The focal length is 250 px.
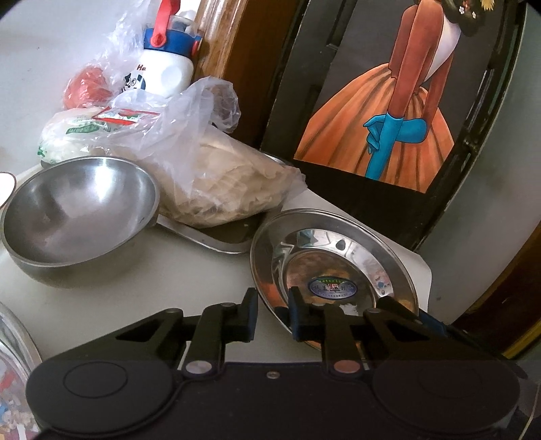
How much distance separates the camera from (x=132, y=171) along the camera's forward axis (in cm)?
17.0

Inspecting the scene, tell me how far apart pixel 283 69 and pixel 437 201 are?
865 mm

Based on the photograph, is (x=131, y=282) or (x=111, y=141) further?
(x=111, y=141)

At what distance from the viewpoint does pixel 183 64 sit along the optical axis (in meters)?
0.263

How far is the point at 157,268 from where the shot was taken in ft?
0.570

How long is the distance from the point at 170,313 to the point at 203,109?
20.5cm

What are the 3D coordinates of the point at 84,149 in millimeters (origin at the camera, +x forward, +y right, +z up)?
(180, -177, 79)

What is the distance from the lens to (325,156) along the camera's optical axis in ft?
2.187

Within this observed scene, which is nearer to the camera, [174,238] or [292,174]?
[174,238]

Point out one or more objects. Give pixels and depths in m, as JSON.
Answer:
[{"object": "steel bowl", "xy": [78, 217], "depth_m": 0.153}, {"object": "shiny steel plate", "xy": [335, 267], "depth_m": 0.229}, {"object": "white bottle", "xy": [166, 68], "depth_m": 0.246}, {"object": "steel tray", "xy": [216, 242], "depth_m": 0.196}]

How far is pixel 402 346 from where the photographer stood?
0.064 meters

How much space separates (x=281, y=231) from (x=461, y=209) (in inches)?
50.15

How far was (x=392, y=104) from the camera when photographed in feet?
1.919

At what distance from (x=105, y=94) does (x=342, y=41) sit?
0.511 meters

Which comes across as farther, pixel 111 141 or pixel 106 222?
pixel 111 141

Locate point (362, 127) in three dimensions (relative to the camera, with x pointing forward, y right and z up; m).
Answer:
(0.621, 0.249, 0.292)

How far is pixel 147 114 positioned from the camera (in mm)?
209

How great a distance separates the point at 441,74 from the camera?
1.731 ft
